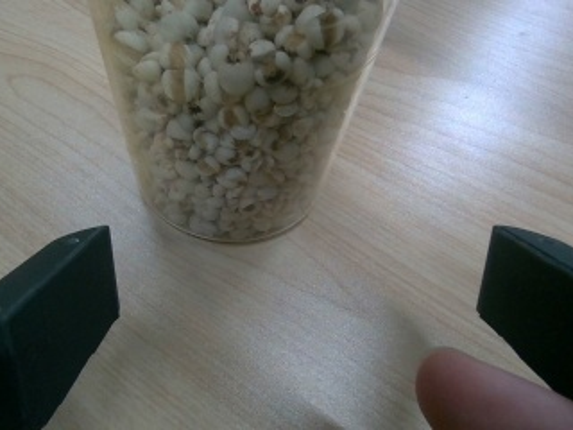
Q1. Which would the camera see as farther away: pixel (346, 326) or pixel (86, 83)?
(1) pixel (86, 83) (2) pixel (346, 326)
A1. 1

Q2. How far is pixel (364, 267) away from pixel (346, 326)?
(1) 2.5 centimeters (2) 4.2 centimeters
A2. 1

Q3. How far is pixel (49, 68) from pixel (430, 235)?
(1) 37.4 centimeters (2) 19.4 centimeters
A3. 2

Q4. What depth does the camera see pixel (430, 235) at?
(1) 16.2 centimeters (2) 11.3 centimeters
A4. 1

